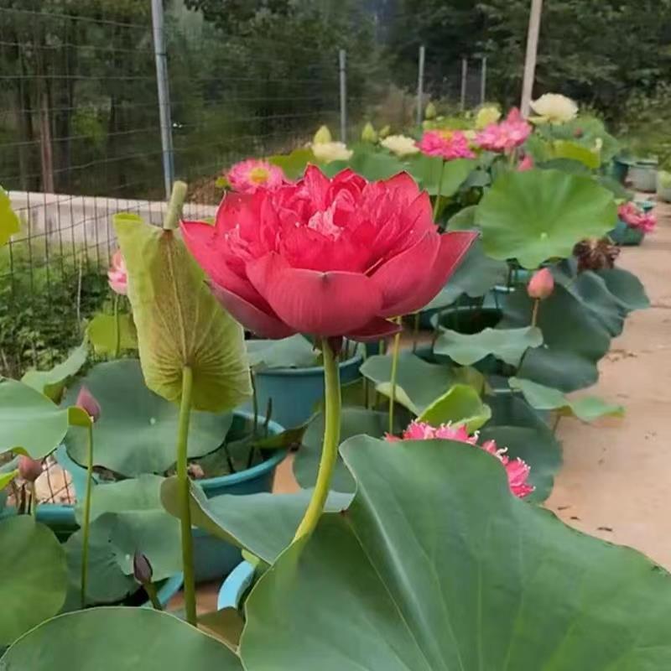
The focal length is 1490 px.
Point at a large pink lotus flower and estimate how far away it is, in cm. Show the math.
Location: (325, 256)
Edges: (197, 261), (469, 246)
Span in the image = sqrt((469 - 197)^2 + (261 - 246)^2) = 272 px
True span ≈ 17.5 cm
Distance from the camera = focal length * true span / span in the image = 1490 * 17.5 / 272 = 95.9 cm
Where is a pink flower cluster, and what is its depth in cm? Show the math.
Location: (462, 436)
Edges: (410, 423), (533, 486)
Span in the image = sqrt((533 - 410)^2 + (486 - 423)^2) = 138 px
True span ≈ 12.2 cm
Distance from the camera = focal length * true span / span in the image = 1490 * 12.2 / 138 = 131.7 cm
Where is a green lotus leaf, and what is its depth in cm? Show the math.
Location: (181, 320)
Edges: (127, 215), (225, 409)
Span in the image = sqrt((225 - 127)^2 + (409 - 215)^2) = 217 px
True span ≈ 16.7 cm
Distance from the camera = focal length * true span / span in the image = 1490 * 16.7 / 217 = 114.7 cm
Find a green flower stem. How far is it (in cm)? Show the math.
Location: (184, 494)
Edges: (184, 366), (189, 622)
Span in the image = sqrt((189 - 184)^2 + (622 - 366)^2) = 256 px
True span ≈ 19.6 cm
Distance from the camera = focal length * true span / span in the image = 1490 * 19.6 / 256 = 114.1 cm
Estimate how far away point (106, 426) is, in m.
1.886
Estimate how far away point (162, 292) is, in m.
1.121
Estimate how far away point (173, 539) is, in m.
1.467
